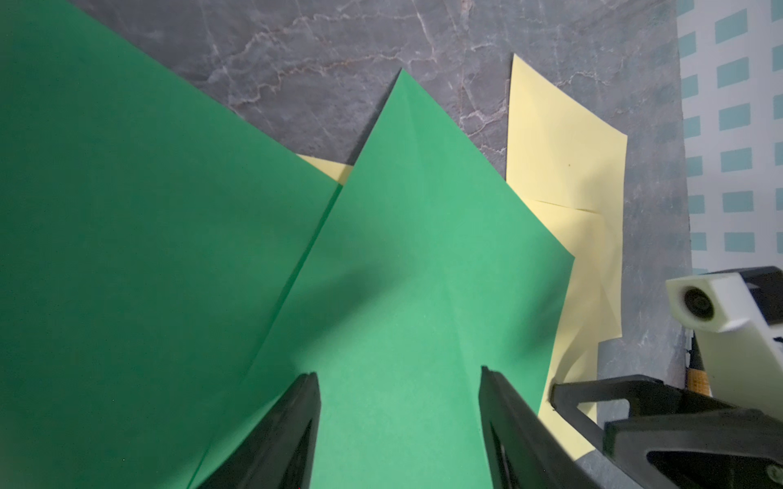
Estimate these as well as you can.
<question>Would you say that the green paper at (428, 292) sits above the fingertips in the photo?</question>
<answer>yes</answer>
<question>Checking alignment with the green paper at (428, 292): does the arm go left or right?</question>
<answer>right</answer>
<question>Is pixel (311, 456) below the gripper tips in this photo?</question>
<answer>yes</answer>
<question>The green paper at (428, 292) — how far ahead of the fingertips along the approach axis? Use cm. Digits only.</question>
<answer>5.1</answer>
